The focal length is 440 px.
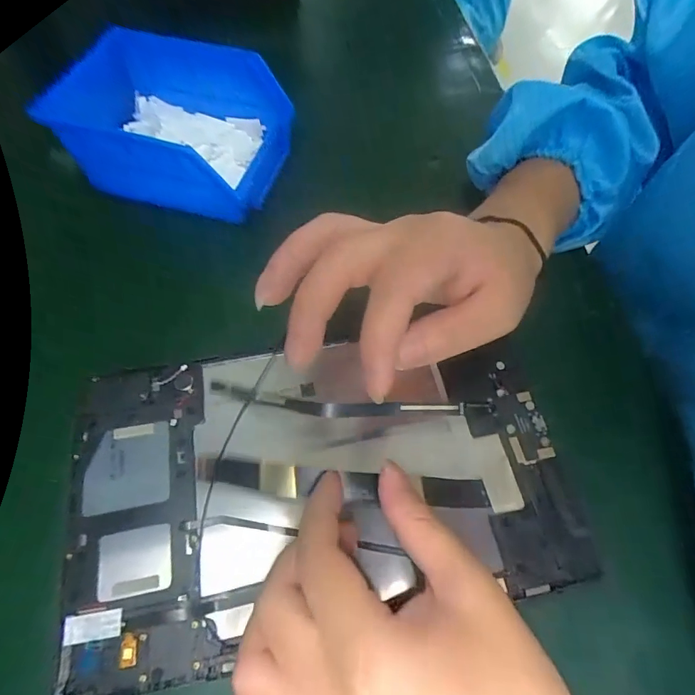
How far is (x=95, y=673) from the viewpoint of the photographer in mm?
182

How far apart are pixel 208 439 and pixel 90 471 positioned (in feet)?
0.197

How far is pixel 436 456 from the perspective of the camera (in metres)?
0.231

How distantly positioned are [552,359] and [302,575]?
0.793 feet

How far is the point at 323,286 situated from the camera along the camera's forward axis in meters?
0.185

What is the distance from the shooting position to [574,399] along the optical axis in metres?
0.306

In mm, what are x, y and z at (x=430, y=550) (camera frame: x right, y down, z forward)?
(32, 78, 171)

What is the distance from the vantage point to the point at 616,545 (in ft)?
0.829

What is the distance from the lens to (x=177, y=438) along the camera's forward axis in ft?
0.758

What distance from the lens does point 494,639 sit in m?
0.151

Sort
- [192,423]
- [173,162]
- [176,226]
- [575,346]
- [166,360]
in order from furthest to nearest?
[166,360], [176,226], [575,346], [173,162], [192,423]

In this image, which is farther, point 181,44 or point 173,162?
point 181,44

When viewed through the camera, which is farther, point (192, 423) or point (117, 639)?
point (192, 423)

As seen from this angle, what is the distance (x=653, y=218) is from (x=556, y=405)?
0.429 ft

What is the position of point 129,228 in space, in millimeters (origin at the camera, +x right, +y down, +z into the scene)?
(-197, -107, 402)

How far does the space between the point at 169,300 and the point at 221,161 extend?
0.164 m

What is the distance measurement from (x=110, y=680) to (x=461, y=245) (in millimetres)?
235

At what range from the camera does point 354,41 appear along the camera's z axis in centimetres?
65.3

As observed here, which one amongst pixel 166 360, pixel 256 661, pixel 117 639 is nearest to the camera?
pixel 256 661

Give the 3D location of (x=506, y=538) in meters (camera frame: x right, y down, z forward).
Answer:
(0.075, 0.090, 0.210)

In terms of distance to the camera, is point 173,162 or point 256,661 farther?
point 173,162

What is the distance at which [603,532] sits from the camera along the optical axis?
25.7cm

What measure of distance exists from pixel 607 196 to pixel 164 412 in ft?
0.965
